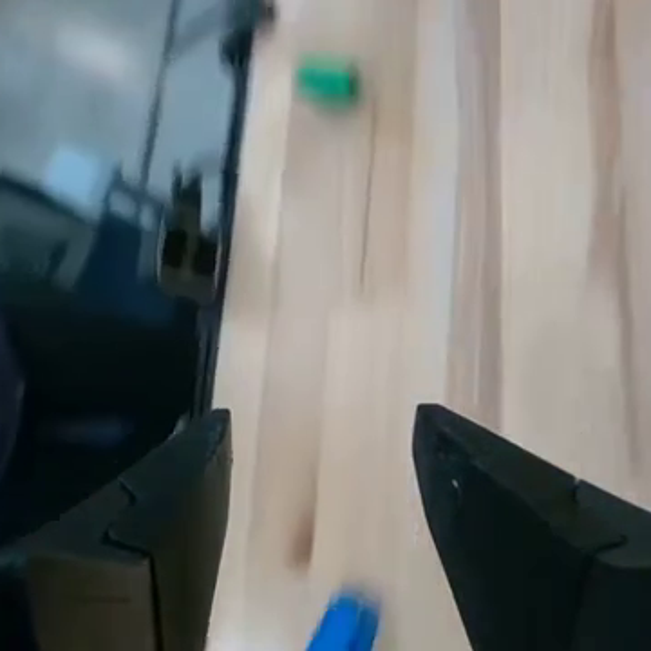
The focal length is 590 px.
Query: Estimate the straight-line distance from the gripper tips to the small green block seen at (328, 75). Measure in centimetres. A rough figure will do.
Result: About 27 cm.
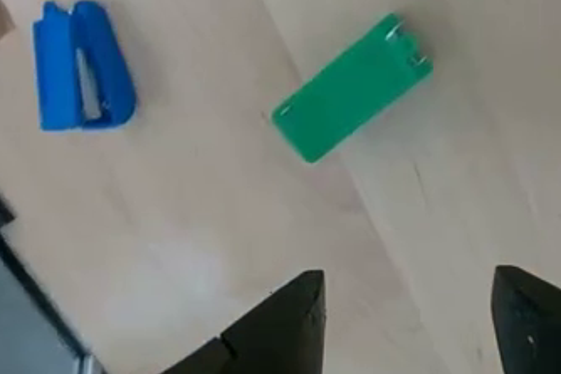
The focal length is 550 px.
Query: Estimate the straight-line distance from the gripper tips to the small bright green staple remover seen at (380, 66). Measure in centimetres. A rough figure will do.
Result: About 5 cm.
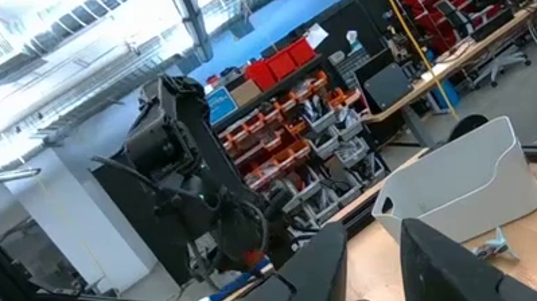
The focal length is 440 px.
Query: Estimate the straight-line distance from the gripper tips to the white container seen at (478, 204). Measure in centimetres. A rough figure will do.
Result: About 42 cm.
